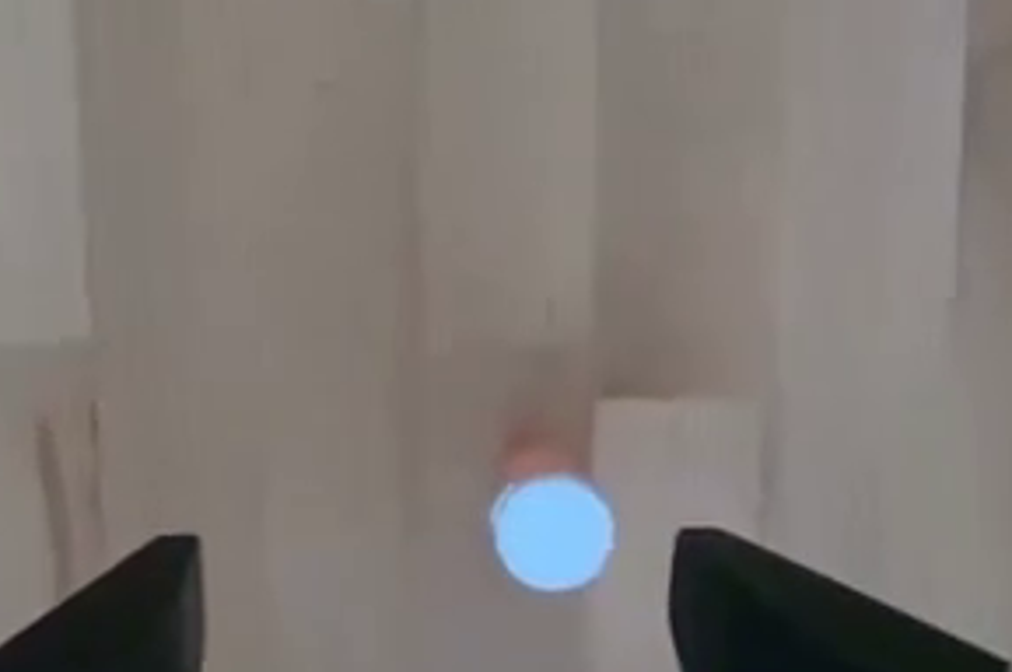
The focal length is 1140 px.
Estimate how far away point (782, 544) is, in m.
0.31
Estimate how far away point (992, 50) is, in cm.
28.6
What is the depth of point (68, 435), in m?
0.33
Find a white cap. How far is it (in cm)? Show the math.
Location: (555, 516)
Endpoints: (495, 545), (612, 522)
Span in the image = √((612 - 495)² + (545 - 522)²) = 119 px
Real span ≈ 2.7 cm
Depth = focal length × real span / span in the image = 1140 × 2.7 / 119 = 25.9 cm
